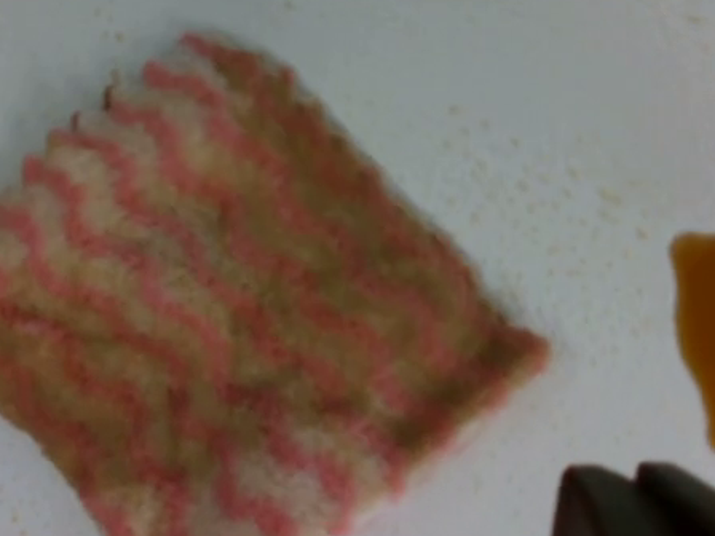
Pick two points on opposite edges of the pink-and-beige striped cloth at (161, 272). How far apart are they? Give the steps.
True size ~ 13.2 cm
Endpoints: (46, 144), (372, 505)
Size in pixels = sqrt((372 - 46)**2 + (505 - 144)**2) = 486 px
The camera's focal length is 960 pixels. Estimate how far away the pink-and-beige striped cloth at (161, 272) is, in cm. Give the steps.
Depth = focal length * true size / size in pixels = 960 * 13.2 / 486 = 26.1 cm
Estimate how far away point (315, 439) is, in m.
0.253
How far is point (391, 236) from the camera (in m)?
0.265
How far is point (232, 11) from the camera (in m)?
0.279
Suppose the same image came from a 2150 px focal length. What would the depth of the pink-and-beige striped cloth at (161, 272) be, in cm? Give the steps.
Depth = focal length * true size / size in pixels = 2150 * 13.2 / 486 = 58.4 cm
